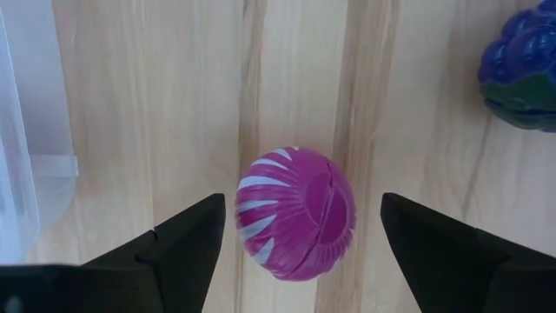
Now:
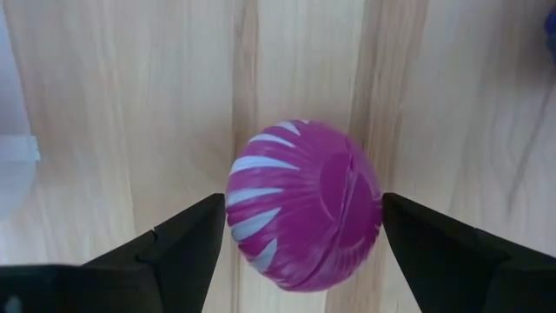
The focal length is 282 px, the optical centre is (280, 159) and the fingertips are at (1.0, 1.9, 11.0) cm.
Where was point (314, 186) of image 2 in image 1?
[301, 199]
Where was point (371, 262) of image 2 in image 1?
[353, 262]
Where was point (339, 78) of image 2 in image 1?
[324, 112]
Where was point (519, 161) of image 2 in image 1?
[470, 178]
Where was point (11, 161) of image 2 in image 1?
[55, 177]
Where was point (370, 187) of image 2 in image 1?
[345, 200]
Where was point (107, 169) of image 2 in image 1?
[134, 182]
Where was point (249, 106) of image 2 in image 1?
[252, 129]
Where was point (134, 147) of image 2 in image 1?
[157, 162]
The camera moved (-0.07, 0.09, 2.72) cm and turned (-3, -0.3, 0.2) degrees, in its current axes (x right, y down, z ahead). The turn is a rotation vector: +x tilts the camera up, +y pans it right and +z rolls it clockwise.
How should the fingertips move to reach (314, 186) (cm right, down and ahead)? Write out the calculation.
In image 1: (301, 199)
Lens distortion: small, but the point shifts too little to triangulate reliably
Depth ≈ 8.2 cm
Right of the camera = (x - centre x) × depth / focal length = (314 - 280) × 8.2 / 282 = 1.0 cm
Down from the camera = (y - centre y) × depth / focal length = (186 - 159) × 8.2 / 282 = 0.8 cm
From the fingertips = (right, down, depth) - fingertips = (1.0, 0.8, 8.2) - (1.0, 1.9, 11.0) = (0.0, -1.1, -2.8) cm
Between the fingers? no
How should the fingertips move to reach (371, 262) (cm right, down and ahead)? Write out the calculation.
In image 1: (353, 262)
Lens distortion: small
Without the rotation = (353, 262) rotated by (3, 0.3, -0.2) degrees = (354, 245)
Shift in x = 354 - 371 = -17 px
Pixels from centre = 354 - 280 = 74 px
Depth = (focal length × move right - pixels from centre × move ahead) / shift = (282 × (-0.07) - 74 × 2.72) / (-17) = (-19.74 - 201.28) / (-17) = -221.02 / (-17) = 13.0 cm
Right of the camera = (x - centre x) × depth / focal length = (371 - 280) × 13.0 / 282 = 4.2 cm
Down from the camera = (y - centre y) × depth / focal length = (262 - 159) × 13.0 / 282 = 4.7 cm
From the fingertips = (right, down, depth) - fingertips = (4.2, 4.7, 13.0) - (1.0, 1.9, 11.0) = (3.2, 2.8, 2.0) cm
Between the fingers? no
